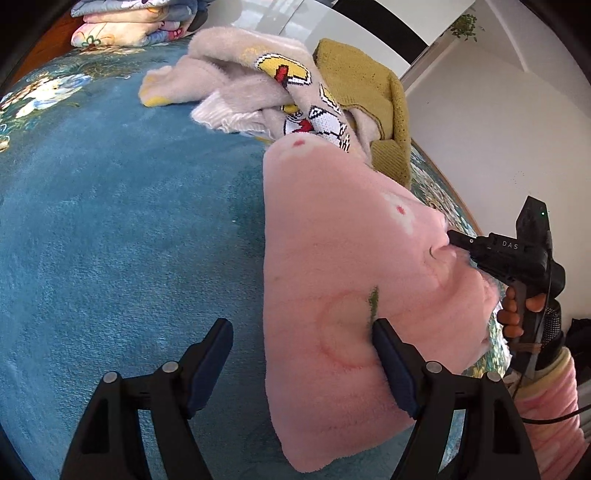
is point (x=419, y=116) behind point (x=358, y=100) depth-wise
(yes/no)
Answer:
Yes
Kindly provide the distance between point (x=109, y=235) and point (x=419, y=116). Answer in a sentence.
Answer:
A string stretched from point (x=109, y=235) to point (x=419, y=116) would measure 3.386 metres.
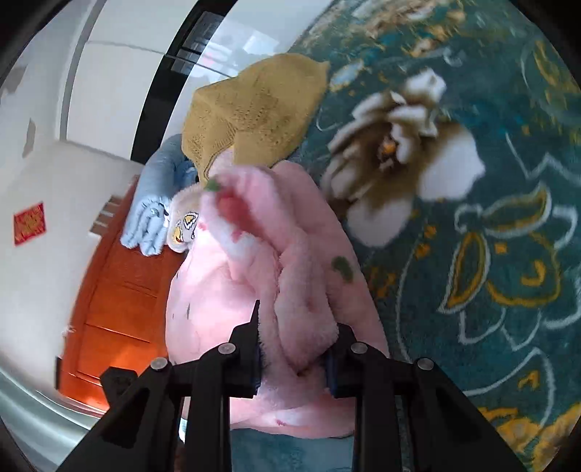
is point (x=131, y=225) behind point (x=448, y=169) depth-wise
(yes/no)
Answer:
Yes
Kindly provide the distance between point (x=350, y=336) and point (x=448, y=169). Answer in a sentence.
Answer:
A string stretched from point (x=350, y=336) to point (x=448, y=169) would measure 0.104 metres.
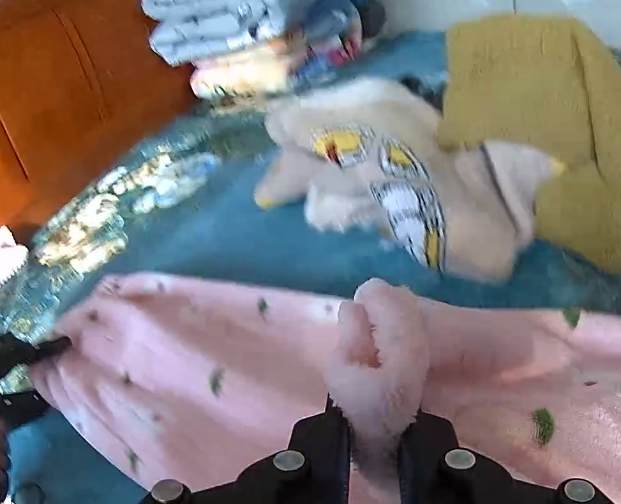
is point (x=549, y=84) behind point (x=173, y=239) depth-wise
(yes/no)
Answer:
No
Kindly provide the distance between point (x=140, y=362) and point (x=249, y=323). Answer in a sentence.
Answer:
A string stretched from point (x=140, y=362) to point (x=249, y=323) would measure 0.104 metres.
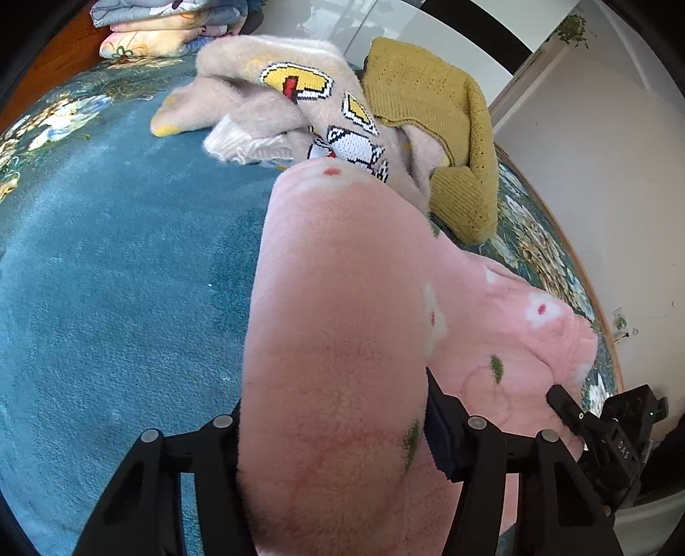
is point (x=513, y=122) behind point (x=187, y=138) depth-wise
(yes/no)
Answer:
Yes
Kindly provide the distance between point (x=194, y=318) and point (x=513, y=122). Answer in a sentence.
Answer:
A string stretched from point (x=194, y=318) to point (x=513, y=122) would measure 3.625 metres.
